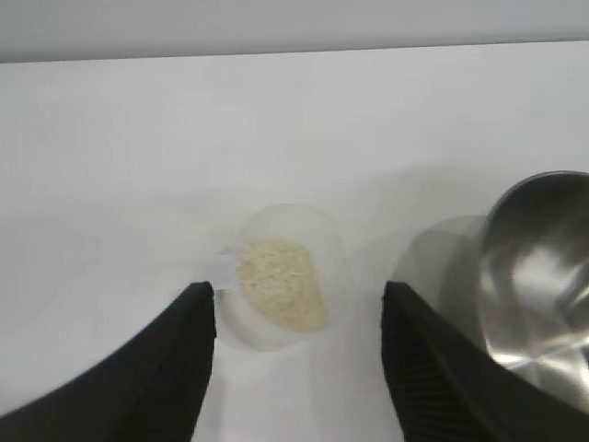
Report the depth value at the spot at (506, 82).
505 mm

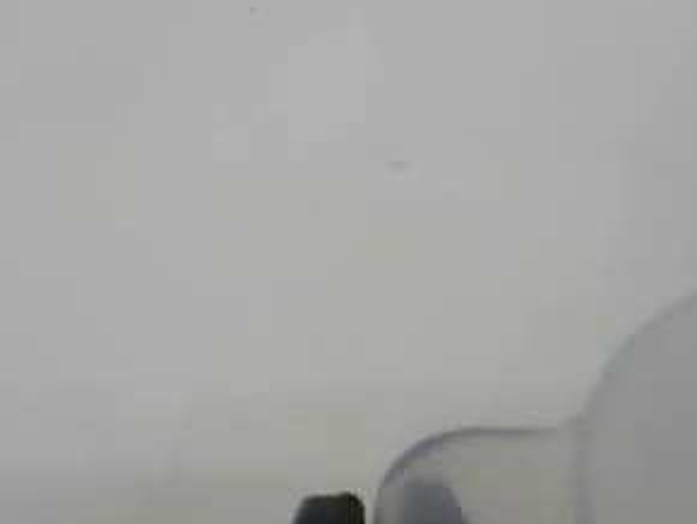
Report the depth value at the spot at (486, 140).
289 mm

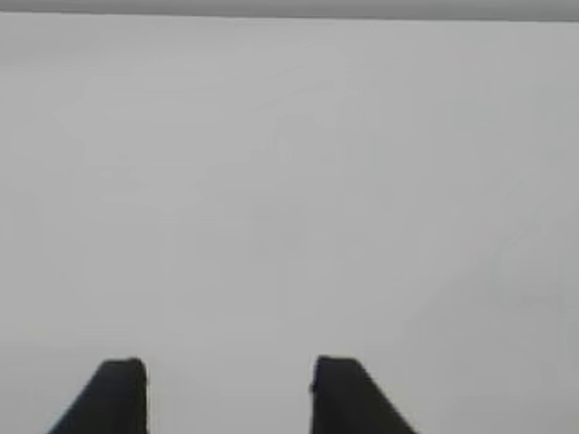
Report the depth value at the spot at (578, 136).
405 mm

